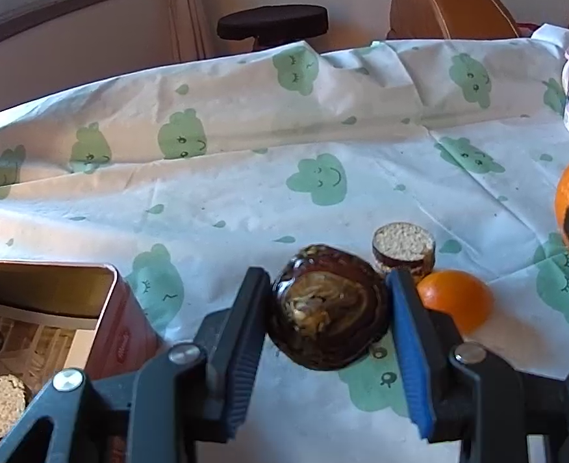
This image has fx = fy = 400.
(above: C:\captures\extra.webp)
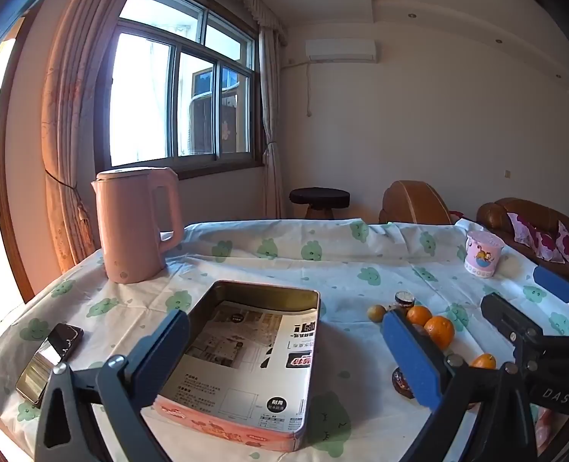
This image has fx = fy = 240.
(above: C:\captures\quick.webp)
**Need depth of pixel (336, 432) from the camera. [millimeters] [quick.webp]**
approx. 144 mm

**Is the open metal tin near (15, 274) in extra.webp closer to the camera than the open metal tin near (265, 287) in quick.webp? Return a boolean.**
true

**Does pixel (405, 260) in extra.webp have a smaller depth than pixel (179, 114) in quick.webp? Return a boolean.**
true

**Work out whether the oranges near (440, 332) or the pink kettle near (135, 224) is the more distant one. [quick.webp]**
the pink kettle

